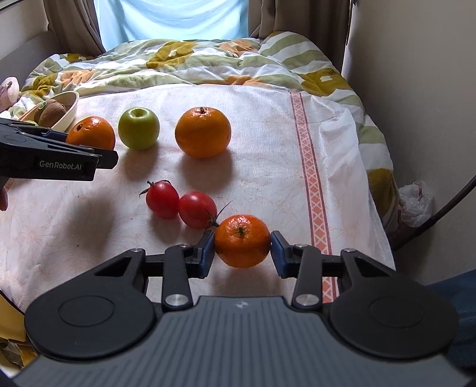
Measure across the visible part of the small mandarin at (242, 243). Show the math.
Real size ≈ 3.3 cm
Endpoints: (242, 214), (242, 268)
Size in pixels = 268 − 214 = 54 px
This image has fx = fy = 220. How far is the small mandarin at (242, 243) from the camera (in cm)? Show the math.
Distance from the camera = focal length × real size ÷ size in pixels = 220 × 3.3 ÷ 54 = 13.4 cm
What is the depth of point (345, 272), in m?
0.07
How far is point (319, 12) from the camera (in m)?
0.94
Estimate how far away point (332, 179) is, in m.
0.22
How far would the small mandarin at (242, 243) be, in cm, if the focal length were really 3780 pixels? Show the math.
Distance from the camera = focal length × real size ÷ size in pixels = 3780 × 3.3 ÷ 54 = 231.0 cm
